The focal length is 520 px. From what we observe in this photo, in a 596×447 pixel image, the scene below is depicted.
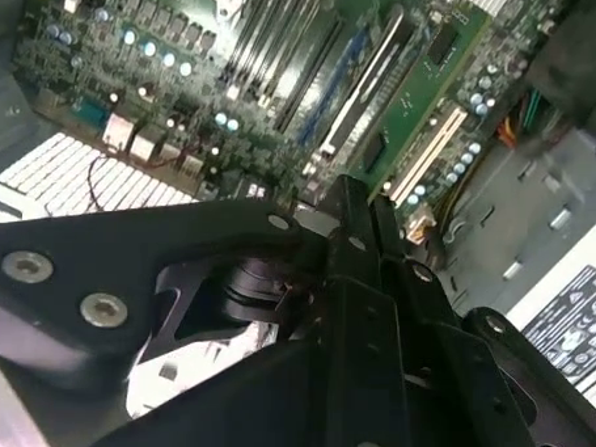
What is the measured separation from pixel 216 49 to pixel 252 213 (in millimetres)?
279

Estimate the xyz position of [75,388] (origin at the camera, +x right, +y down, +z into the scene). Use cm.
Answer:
(-3.0, 2.2, 7.0)

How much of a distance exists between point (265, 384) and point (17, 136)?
0.312 m

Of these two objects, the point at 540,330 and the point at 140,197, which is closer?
the point at 540,330

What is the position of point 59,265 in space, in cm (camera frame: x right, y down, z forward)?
(-3.4, 0.6, 7.6)

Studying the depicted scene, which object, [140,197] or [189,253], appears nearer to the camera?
[189,253]

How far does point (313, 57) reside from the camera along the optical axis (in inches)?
14.02

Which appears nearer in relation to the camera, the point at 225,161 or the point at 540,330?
the point at 540,330

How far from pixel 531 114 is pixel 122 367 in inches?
12.56

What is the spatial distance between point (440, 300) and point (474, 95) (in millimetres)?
271

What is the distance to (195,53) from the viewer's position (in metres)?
0.363

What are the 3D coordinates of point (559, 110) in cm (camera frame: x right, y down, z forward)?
(14.1, -6.1, 27.3)

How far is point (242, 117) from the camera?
0.383 metres

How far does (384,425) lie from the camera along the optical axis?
69mm

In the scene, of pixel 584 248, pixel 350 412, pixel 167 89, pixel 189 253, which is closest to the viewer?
pixel 350 412

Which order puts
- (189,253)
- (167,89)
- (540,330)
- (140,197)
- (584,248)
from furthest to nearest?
(167,89)
(140,197)
(540,330)
(584,248)
(189,253)

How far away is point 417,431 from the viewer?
8.0 centimetres

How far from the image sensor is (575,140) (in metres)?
0.285

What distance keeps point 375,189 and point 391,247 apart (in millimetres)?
25

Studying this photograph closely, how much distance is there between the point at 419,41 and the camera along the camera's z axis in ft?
1.129

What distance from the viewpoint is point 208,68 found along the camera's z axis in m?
0.368

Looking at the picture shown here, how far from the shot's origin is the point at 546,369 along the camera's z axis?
0.353ft

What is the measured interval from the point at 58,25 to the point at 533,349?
36.7 centimetres
